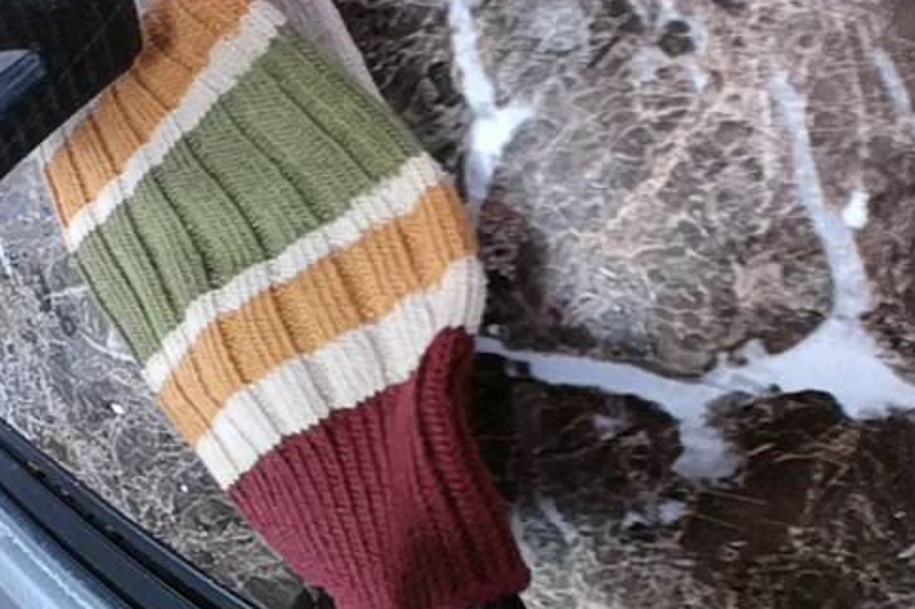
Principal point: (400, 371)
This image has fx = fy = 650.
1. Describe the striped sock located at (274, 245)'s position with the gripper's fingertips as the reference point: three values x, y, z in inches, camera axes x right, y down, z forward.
(-0.9, -2.1, 1.2)
